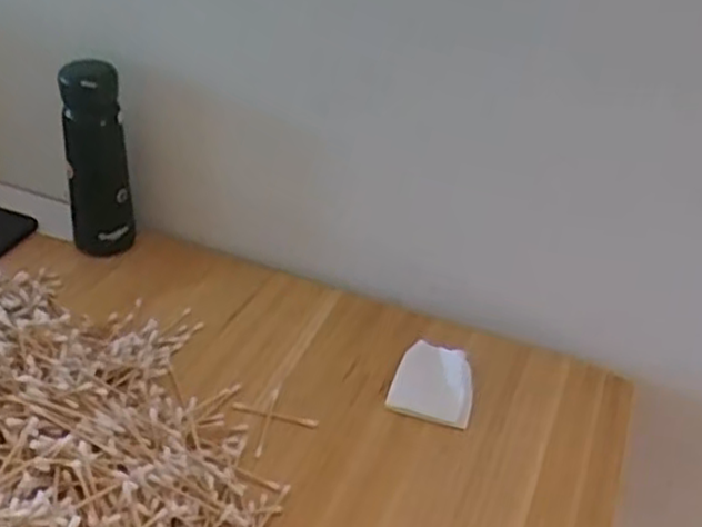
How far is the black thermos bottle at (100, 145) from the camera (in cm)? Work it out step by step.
Endpoints: (86, 58), (106, 256)
Physical size ≈ 18.4 cm
Size in the image = sqrt((106 - 86)^2 + (256 - 58)^2) = 199 px
Focal length ≈ 800 px
Distance = focal length * physical size / size in the image = 800 * 18.4 / 199 = 74.0 cm
